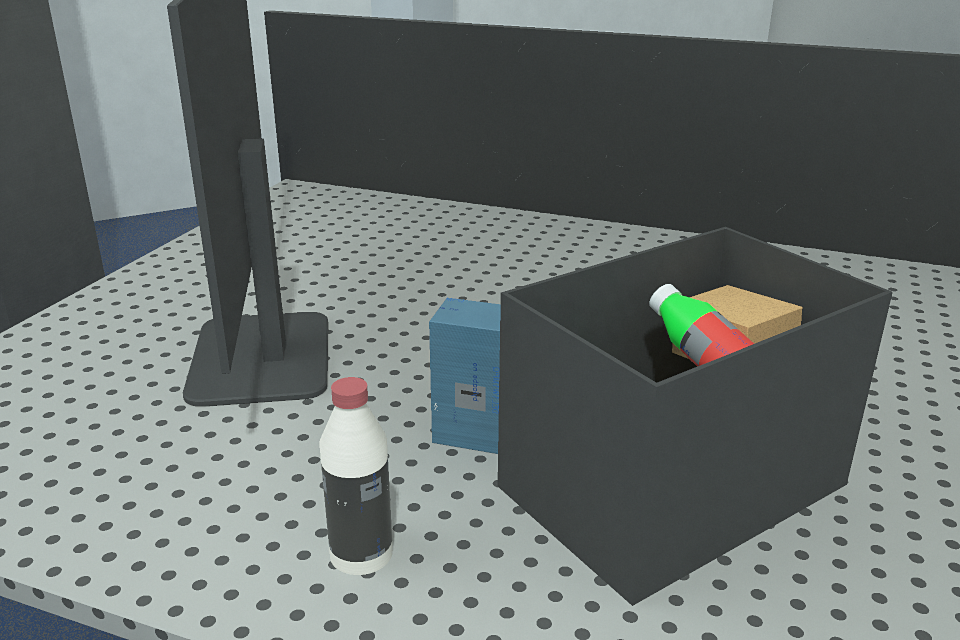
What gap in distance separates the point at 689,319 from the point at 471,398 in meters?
0.247

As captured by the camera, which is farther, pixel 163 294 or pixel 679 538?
pixel 163 294

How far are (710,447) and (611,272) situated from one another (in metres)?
0.217

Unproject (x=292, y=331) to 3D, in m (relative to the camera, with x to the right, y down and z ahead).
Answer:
(-0.252, 0.015, 1.189)

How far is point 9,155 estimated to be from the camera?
219.2 centimetres

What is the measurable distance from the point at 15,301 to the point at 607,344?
1908 millimetres

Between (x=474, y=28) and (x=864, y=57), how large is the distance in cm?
63.0

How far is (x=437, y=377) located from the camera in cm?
93.6

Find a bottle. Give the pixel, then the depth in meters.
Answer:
(356, 482), 0.748 meters

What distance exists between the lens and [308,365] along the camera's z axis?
1.108 metres

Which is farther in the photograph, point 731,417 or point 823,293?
point 823,293

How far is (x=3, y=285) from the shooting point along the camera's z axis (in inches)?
88.16

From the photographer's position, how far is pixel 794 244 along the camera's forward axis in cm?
149.3

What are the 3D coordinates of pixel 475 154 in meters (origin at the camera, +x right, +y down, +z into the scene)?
(-0.008, -0.305, 1.631)

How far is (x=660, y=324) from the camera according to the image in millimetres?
954

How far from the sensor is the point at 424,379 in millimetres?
1099

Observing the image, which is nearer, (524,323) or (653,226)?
(524,323)

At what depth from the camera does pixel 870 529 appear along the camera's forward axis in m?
0.852
